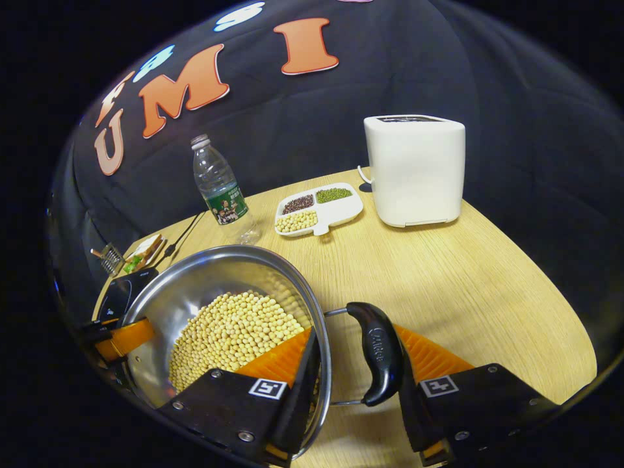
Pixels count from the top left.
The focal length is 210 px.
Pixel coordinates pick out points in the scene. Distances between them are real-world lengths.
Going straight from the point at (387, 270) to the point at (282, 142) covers 0.51 metres.
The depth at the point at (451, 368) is 0.06 metres.
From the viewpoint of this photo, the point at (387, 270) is 0.22 metres away.
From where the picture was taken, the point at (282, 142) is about 0.55 metres away.
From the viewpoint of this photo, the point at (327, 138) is 0.54 metres away.
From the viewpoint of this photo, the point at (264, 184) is 0.63 metres away.
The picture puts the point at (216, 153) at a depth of 0.28 metres.
